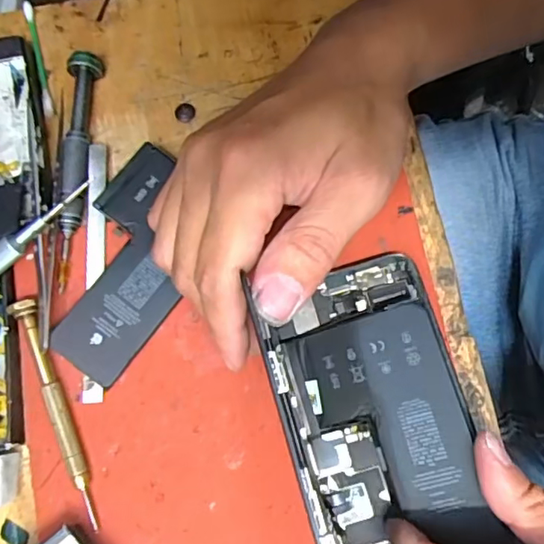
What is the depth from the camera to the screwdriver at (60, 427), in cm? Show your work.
Edges: (19, 300), (96, 532)
Physical size across the line of sight: about 11.3 cm
Size in the image = sqrt((96 - 19)^2 + (532 - 300)^2) = 244 px
Focal length: about 550 px
Distance = focal length * physical size / size in the image = 550 * 11.3 / 244 = 25.5 cm
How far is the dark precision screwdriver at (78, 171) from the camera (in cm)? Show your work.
Edges: (83, 51), (64, 288)
Physical size across the line of sight: about 12.0 cm
Size in the image = sqrt((83 - 64)^2 + (288 - 51)^2) = 238 px
Distance = focal length * physical size / size in the image = 550 * 12.0 / 238 = 27.7 cm
